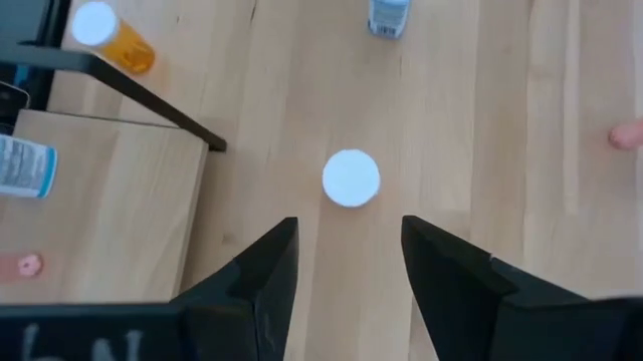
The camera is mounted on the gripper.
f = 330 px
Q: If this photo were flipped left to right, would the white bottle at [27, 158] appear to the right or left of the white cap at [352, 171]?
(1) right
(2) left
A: 1
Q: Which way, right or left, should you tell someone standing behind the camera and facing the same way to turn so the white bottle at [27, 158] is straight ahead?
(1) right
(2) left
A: 2
